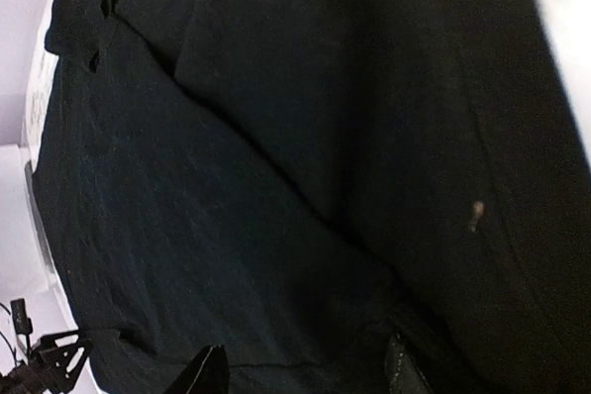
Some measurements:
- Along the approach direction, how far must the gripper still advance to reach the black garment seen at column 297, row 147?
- about 0.044 metres
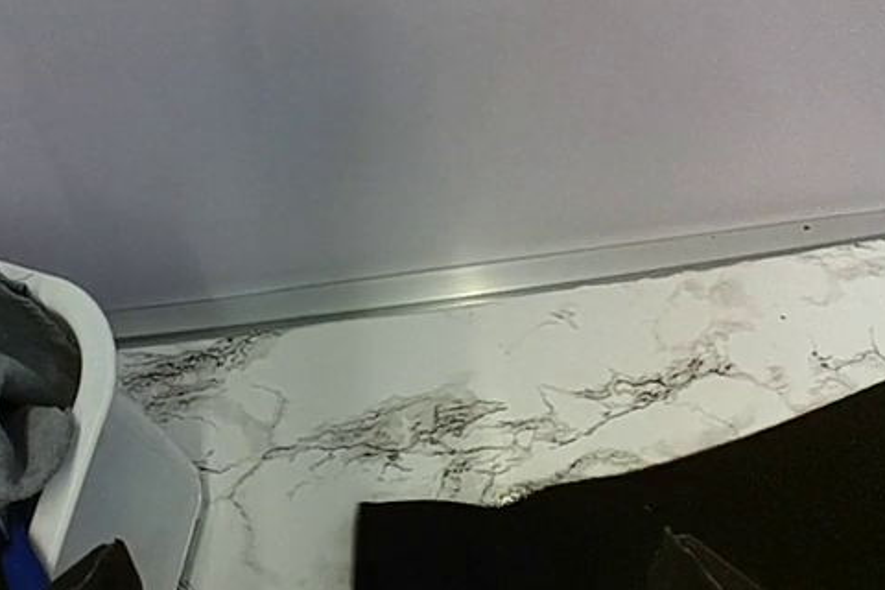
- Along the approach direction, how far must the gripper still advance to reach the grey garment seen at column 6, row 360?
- about 0.071 metres
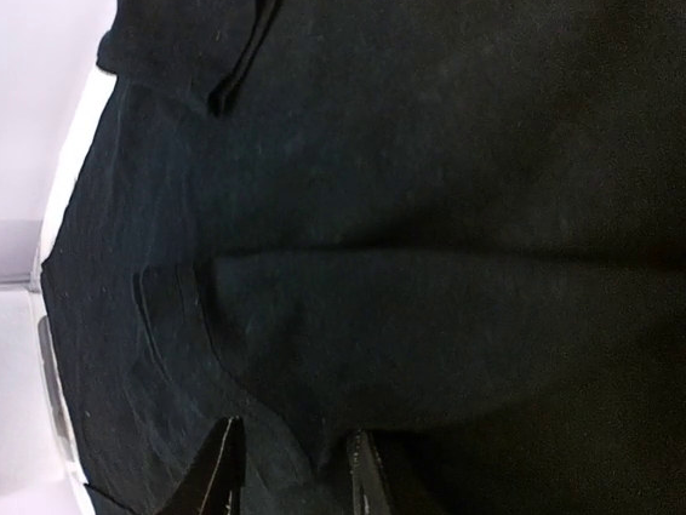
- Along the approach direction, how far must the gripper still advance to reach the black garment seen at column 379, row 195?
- about 0.022 metres
